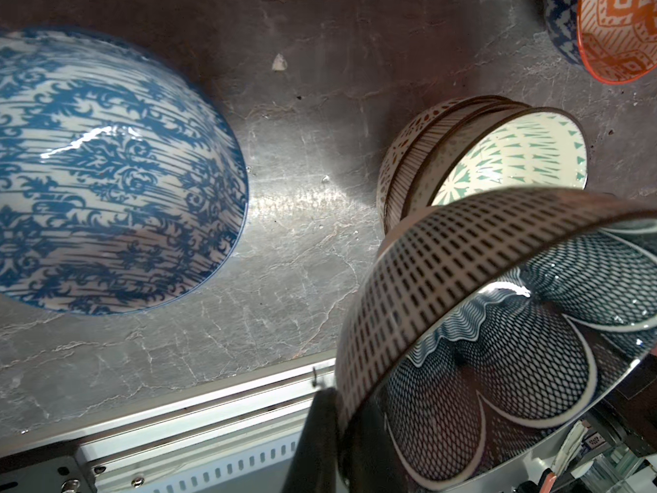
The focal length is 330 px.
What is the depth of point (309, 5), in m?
0.184
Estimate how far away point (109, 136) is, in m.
0.169
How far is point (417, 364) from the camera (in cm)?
14.1
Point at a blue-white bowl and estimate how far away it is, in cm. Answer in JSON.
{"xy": [70, 165], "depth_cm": 16.7}
